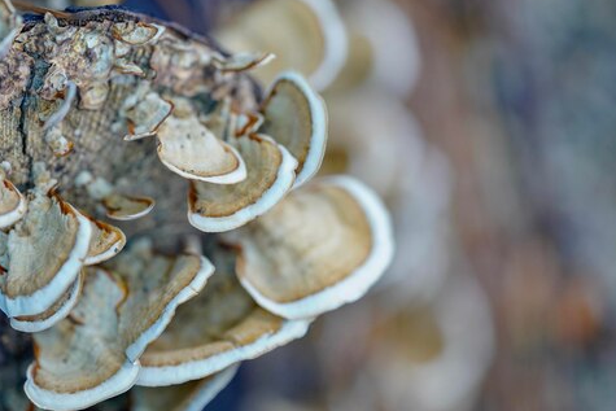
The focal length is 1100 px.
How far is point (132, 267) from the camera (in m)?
0.17
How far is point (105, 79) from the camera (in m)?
0.16
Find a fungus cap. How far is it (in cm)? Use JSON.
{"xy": [110, 328], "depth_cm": 15.8}
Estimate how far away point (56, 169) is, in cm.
16.1
